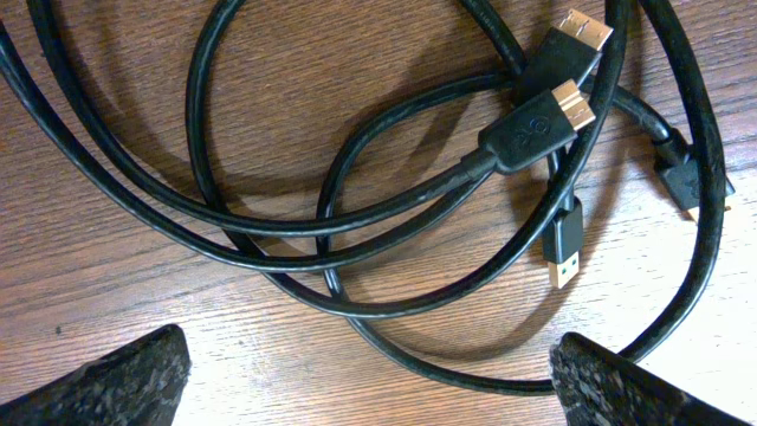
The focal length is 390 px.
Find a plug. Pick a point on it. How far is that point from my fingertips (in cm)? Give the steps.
Where the fingertips would meet: pixel (375, 349), depth ≈ 9.5 cm
Plug: pixel (537, 129), depth ≈ 10.0 cm
Forward = object depth − fingertip depth = 10.0 − 9.5 = 0.5 cm
Right of the fingertips ≈ 4.2 cm
Down from the fingertips ≈ -5.6 cm
Total distance = √(forward² + right² + down²) = √(0.5² + 4.2² + (-5.6)²) = 7.0 cm
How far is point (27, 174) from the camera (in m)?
0.139
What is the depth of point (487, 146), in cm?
10.4
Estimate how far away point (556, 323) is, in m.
0.152
